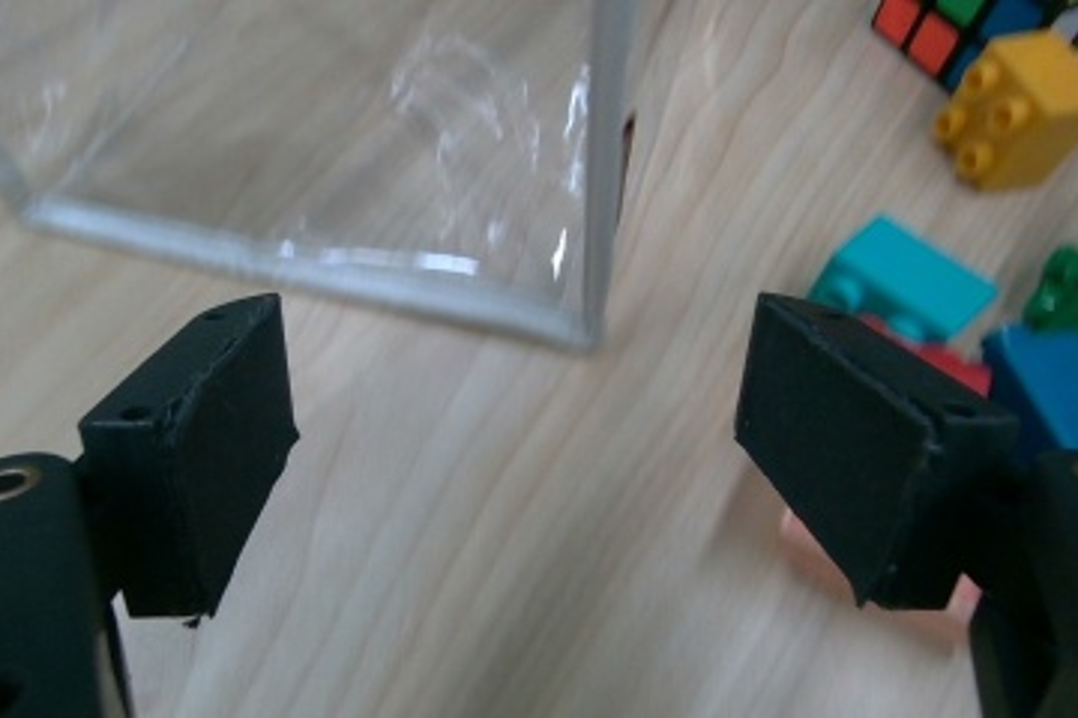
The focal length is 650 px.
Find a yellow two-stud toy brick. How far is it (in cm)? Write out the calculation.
Pixel: (1031, 100)
Endpoints: (970, 65), (1061, 156)
Size in pixels = sqrt((1061 - 970)**2 + (156 - 65)**2) = 129 px
True size ~ 3.7 cm
Distance = focal length * true size / size in pixels = 650 * 3.7 / 129 = 18.6 cm
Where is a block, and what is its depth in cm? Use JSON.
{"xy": [887, 276], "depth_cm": 15.3}
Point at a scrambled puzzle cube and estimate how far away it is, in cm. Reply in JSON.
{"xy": [938, 31], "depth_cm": 21.6}
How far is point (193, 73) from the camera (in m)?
0.257
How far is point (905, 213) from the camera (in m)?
0.202
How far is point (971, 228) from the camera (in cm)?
19.7
